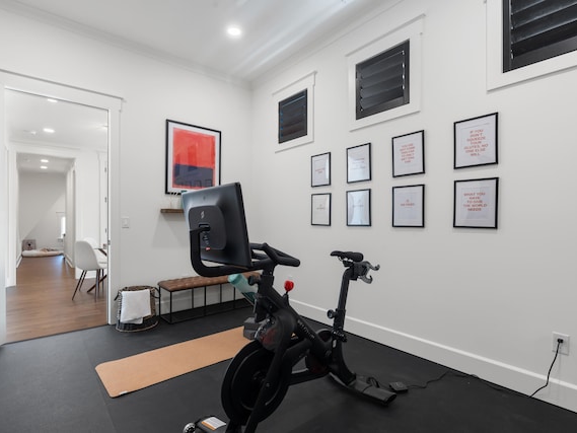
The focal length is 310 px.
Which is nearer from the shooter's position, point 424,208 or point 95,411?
point 95,411

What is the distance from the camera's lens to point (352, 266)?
7.16 ft

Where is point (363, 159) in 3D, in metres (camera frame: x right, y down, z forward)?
(0.77, -0.58, 3.20)

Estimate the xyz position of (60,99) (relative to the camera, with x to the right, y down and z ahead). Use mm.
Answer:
(-2394, -1222, 3204)

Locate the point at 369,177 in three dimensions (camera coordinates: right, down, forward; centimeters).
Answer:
(82, -39, 314)

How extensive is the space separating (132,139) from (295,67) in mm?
2234

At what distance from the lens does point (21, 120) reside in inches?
202

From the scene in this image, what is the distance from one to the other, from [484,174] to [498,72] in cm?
75

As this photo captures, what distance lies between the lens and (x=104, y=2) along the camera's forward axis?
2958 millimetres

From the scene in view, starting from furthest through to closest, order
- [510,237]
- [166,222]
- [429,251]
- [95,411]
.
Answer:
[166,222]
[429,251]
[510,237]
[95,411]

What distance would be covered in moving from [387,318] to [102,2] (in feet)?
13.5

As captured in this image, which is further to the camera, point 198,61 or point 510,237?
point 198,61

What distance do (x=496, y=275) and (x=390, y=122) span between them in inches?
62.8

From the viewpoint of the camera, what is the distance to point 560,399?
6.61 ft

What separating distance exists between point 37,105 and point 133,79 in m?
2.03

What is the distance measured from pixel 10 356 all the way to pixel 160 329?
125cm

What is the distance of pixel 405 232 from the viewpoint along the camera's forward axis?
2.87 m

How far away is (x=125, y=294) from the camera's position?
130 inches

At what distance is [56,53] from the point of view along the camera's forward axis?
3.16 m

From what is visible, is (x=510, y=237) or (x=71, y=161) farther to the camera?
(x=71, y=161)

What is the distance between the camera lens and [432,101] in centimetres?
269

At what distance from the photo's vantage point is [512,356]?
2.23 metres

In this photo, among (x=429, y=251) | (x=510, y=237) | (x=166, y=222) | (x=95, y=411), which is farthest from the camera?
(x=166, y=222)
